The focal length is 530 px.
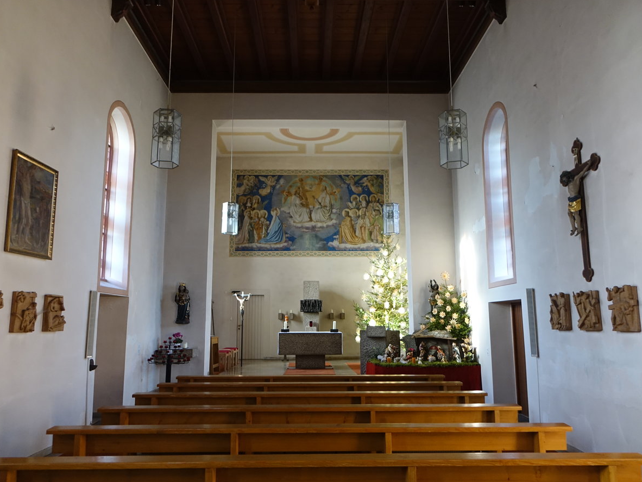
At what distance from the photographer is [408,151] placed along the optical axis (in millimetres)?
11708

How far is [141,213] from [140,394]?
15.9 feet

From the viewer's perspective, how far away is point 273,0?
355 inches

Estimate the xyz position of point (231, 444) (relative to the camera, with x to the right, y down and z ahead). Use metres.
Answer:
(-0.59, 1.36, 3.51)

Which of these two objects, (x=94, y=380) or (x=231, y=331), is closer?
(x=94, y=380)

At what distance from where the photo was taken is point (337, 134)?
49.5 ft

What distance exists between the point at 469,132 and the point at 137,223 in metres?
6.55

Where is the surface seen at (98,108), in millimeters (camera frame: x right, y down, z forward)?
(-3309, -1964, 7850)

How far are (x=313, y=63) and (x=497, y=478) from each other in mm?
9970

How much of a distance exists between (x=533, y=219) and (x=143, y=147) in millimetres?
6943

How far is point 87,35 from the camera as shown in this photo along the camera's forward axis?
7.44 meters

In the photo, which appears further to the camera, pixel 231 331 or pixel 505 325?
pixel 231 331

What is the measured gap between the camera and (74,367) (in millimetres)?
6922

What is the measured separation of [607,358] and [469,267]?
519 cm

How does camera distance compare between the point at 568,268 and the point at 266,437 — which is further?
the point at 568,268

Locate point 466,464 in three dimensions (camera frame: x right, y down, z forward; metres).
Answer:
(0.75, 1.15, 2.72)

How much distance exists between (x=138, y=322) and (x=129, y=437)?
20.5 feet

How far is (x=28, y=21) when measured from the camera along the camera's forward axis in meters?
5.83

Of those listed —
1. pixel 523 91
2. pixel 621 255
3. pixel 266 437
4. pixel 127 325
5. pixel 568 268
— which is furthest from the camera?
pixel 127 325

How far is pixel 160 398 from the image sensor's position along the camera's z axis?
18.4 ft

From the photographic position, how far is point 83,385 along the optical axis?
23.5 ft

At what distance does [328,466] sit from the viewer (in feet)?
9.12

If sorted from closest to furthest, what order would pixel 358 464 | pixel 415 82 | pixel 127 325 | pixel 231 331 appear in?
pixel 358 464 → pixel 127 325 → pixel 415 82 → pixel 231 331
